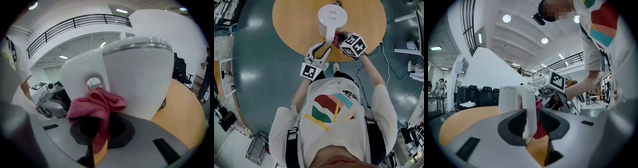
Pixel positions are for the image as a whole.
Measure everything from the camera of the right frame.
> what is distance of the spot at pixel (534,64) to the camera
Approximately 626.4 centimetres.
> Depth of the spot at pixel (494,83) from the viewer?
201.9 centimetres.
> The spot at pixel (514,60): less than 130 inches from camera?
No.
